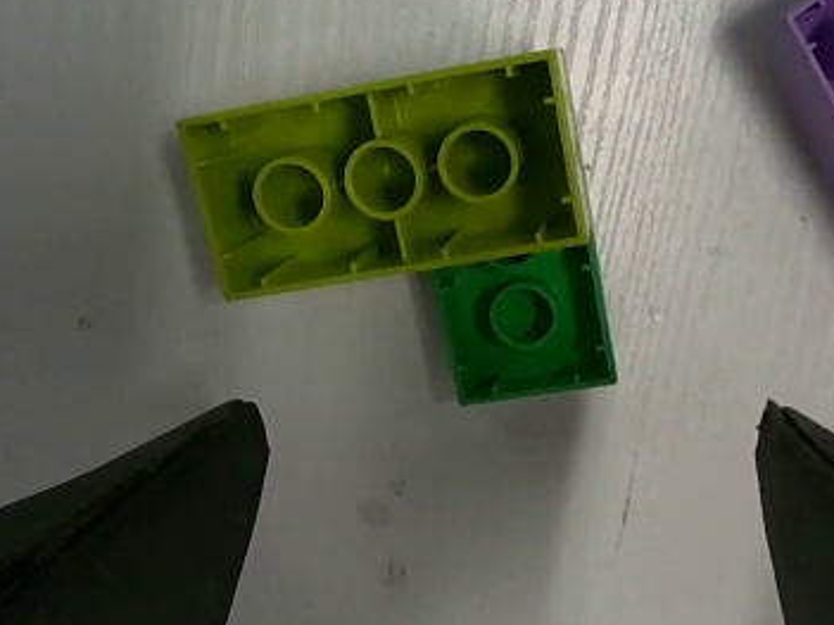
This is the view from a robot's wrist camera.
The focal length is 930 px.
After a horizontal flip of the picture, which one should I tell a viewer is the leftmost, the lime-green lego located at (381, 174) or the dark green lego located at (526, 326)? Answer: the dark green lego
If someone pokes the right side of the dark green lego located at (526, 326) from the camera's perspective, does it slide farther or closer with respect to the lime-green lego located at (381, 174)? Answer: closer
